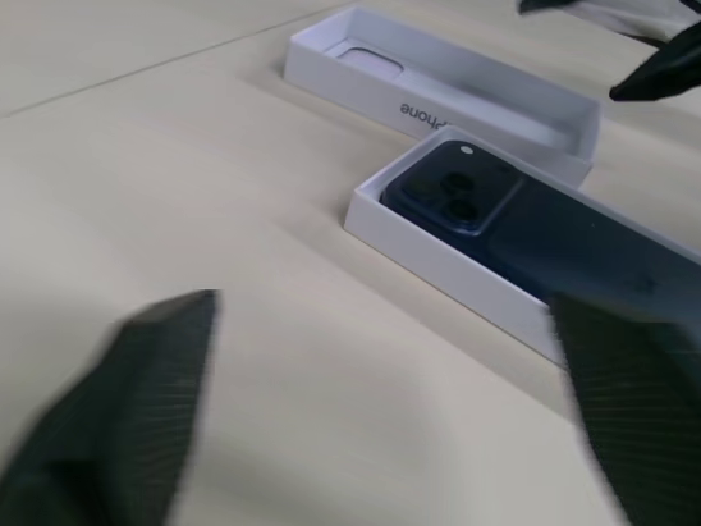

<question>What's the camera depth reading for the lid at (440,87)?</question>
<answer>Approx. 33.2cm</answer>
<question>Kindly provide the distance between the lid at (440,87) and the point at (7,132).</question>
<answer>Approx. 24.8cm</answer>
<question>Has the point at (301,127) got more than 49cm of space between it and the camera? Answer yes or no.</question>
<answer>No</answer>
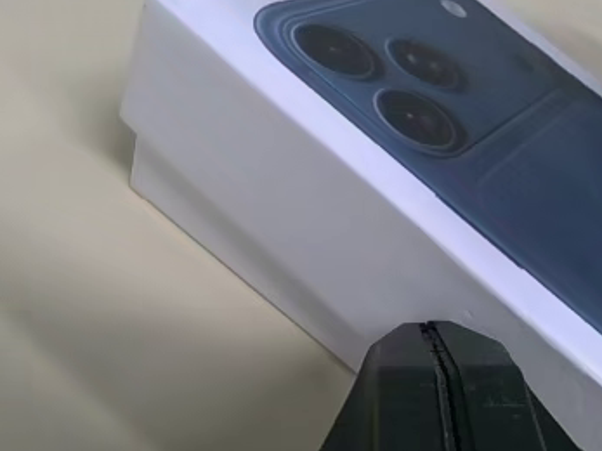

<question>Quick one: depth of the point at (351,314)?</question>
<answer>Approx. 11.1cm</answer>
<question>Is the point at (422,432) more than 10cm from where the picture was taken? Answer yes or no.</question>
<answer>No</answer>
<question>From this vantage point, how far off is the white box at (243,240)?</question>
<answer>Approx. 12.1cm</answer>
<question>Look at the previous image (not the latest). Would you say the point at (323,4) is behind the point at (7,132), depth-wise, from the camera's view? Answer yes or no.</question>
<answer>Yes</answer>
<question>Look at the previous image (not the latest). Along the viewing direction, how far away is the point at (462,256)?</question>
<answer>Approx. 18.6cm</answer>
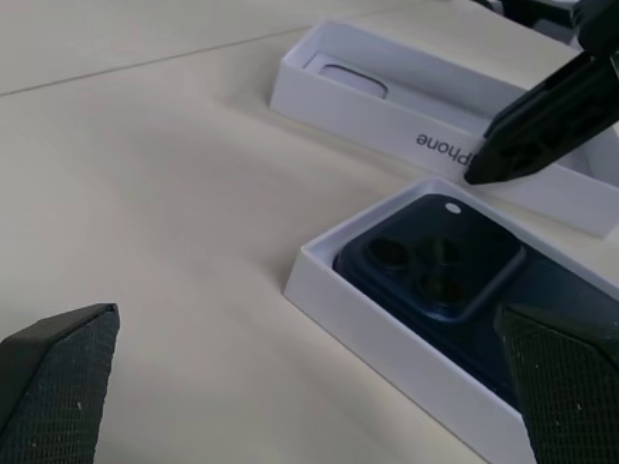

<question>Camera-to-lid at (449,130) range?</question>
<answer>Approx. 26.3cm</answer>
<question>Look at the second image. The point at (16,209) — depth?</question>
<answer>Approx. 12.2cm</answer>
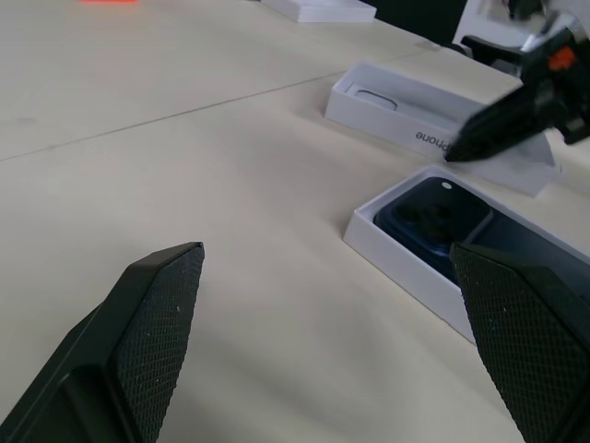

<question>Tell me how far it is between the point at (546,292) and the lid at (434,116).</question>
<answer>Approx. 28.7cm</answer>
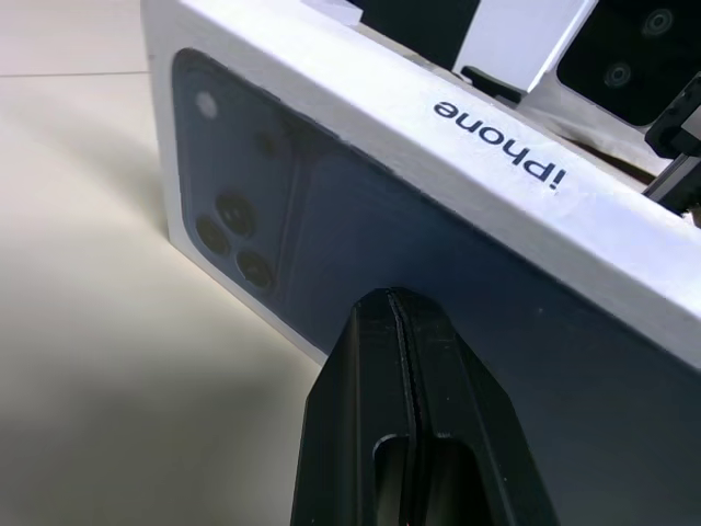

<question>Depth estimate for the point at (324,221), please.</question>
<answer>Approx. 10.3cm</answer>
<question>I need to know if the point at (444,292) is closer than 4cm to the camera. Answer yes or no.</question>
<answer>No</answer>
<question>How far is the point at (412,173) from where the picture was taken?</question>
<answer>Approx. 8.5cm</answer>
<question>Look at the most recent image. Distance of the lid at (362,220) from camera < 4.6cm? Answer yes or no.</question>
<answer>No</answer>
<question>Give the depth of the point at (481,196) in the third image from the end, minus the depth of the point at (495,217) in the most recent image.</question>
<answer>19.4cm</answer>
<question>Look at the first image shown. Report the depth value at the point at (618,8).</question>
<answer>Approx. 57.3cm</answer>
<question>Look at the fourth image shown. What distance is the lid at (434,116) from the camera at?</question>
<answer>Approx. 32.2cm</answer>
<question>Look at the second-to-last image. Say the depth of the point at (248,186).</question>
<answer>Approx. 20.5cm</answer>
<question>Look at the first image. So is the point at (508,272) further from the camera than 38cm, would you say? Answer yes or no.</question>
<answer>No</answer>
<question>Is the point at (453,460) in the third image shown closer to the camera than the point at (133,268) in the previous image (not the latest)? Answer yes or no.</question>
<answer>No</answer>
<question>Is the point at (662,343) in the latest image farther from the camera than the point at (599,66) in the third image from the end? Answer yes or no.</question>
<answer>No</answer>
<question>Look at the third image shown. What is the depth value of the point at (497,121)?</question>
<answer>Approx. 25.9cm</answer>
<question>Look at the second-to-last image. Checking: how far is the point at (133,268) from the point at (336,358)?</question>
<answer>Approx. 9.1cm</answer>
